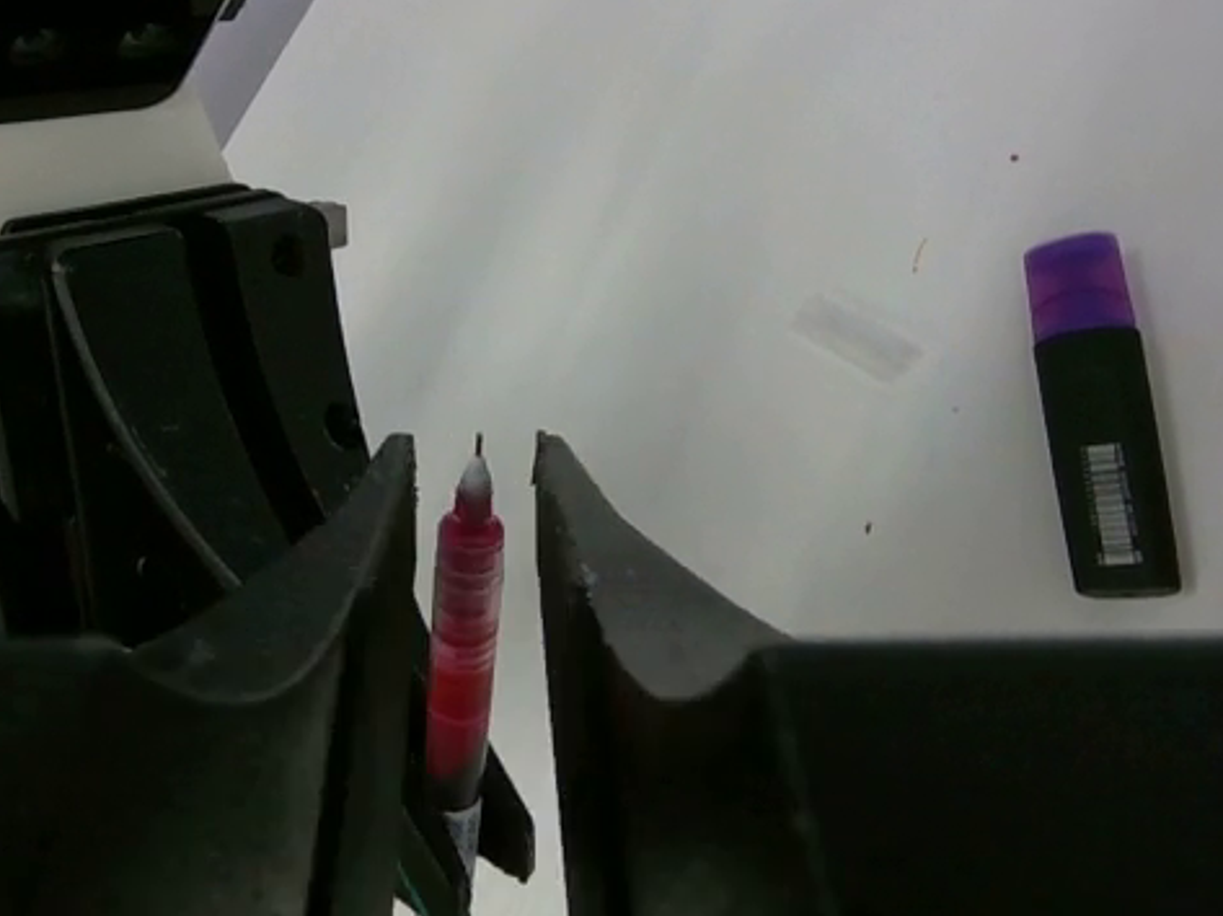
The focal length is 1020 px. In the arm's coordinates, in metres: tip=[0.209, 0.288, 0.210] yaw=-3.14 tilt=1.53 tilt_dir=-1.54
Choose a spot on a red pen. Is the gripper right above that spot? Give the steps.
Red pen: at (469, 536)
Where the gripper would land: (920, 745)
Error right in the picture ≈ 0.004 m
Error up in the picture ≈ -0.015 m, ignoring height (the point only appears above the landing spot because of the viewpoint)
Picture right, in the arm's axes = (cos(yaw), sin(yaw)) = (cos(-3.14), sin(-3.14)) = (-1.000, -0.002)
Picture up, in the arm's axes = (-sin(yaw), cos(yaw)) = (0.002, -1.000)
Move = error right × picture right + error up × picture up = 0.004 × (-1.000, -0.002) + (-0.015) × (0.002, -1.000) = (-0.004, 0.015) m
Goal = tip + move = (0.209, 0.288) + (-0.004, 0.015) = (0.205, 0.303) m
Distance to move = √((-0.004)² + 0.015²) = 0.016 m
Lined up (within 0.02 m)? 0.016 < 0.02, so yes
